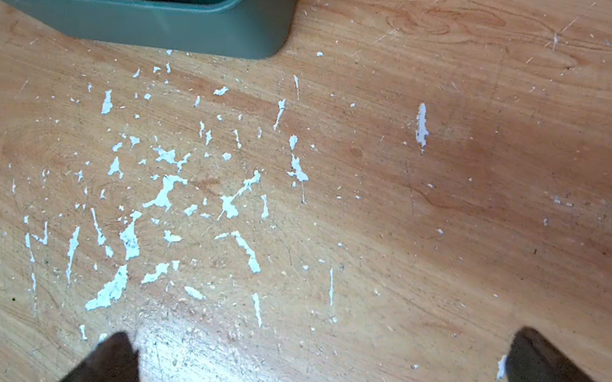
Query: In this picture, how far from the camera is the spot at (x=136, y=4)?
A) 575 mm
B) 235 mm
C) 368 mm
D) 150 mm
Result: B) 235 mm
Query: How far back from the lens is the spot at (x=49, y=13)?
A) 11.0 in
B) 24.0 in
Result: A) 11.0 in
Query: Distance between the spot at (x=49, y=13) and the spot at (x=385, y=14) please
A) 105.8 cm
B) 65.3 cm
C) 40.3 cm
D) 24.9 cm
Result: D) 24.9 cm
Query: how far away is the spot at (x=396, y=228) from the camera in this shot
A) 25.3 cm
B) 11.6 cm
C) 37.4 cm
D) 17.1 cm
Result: A) 25.3 cm
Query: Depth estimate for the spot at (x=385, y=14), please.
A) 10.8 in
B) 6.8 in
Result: A) 10.8 in
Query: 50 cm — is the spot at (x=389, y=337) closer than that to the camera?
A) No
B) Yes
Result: B) Yes
